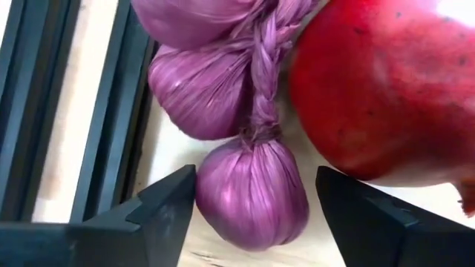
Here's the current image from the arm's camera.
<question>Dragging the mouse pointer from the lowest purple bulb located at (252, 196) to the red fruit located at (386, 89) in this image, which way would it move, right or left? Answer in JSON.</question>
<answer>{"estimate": "right"}</answer>
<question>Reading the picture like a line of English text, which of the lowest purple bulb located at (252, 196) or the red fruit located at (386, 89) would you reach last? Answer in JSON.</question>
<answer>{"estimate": "the red fruit"}</answer>
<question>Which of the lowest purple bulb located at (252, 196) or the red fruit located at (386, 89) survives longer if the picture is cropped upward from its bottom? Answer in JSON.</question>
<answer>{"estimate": "the red fruit"}</answer>
